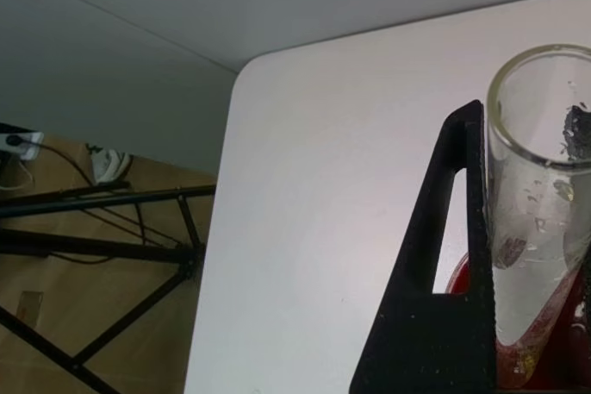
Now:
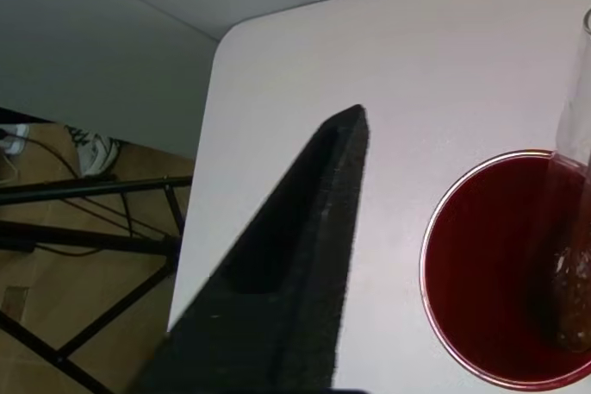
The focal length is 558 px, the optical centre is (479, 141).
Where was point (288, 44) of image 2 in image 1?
[303, 79]
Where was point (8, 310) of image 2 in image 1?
[22, 315]
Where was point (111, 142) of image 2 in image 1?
[124, 153]
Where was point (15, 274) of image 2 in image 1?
[29, 280]
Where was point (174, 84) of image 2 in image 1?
[190, 108]
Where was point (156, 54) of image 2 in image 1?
[173, 83]
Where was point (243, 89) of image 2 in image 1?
[259, 123]
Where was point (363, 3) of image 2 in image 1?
[377, 41]
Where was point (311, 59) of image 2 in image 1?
[326, 95]
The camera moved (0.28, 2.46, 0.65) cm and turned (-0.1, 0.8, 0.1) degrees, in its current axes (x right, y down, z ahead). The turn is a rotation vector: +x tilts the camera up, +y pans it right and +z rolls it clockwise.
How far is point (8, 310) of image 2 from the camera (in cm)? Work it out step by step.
Match in image 1: (22, 315)
Lens distortion: too large to triangulate
Depth ≈ 170.9 cm
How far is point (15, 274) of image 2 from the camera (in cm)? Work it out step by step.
Match in image 1: (29, 280)
Lens distortion: too large to triangulate
Depth ≈ 174.9 cm
